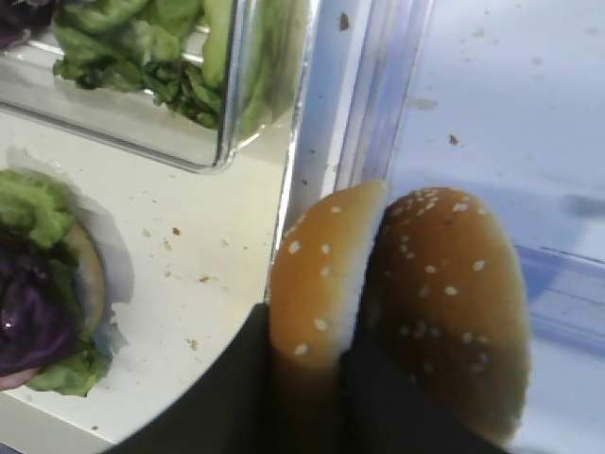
camera to pixel (365, 89) distance pls
Measure in meters. Tell me briefly.
Answer: Maybe 0.174 meters.
how far is it pixel (26, 123) to pixel (77, 172)
Measure in meters. Tell me briefly.
Answer: ~0.034 meters
Camera distance of pixel (26, 123)? Measure in meters. Tell me briefly.
Answer: That's 0.228 meters.
